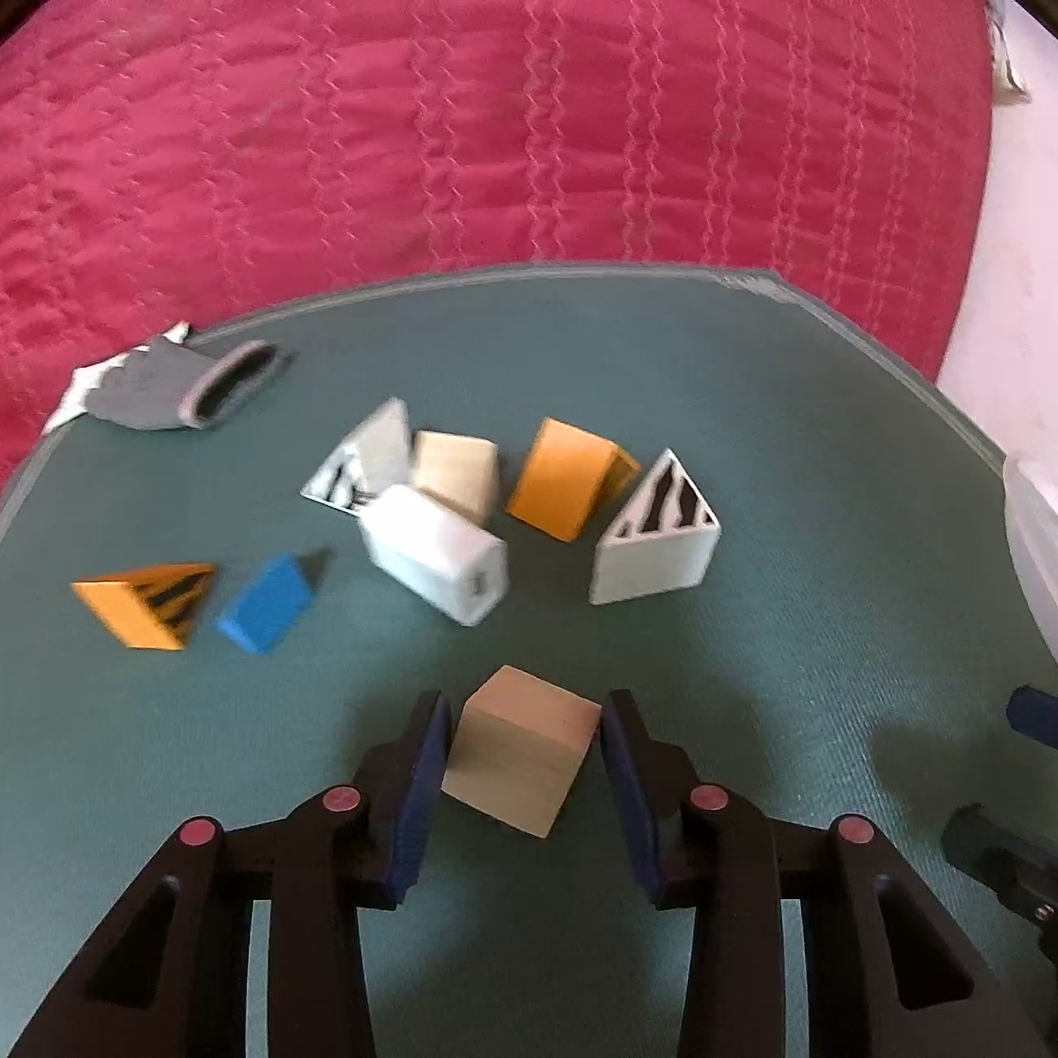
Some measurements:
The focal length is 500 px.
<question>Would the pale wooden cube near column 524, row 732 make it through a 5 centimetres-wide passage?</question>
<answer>yes</answer>
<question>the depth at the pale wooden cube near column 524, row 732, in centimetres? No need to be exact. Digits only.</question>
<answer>11</answer>
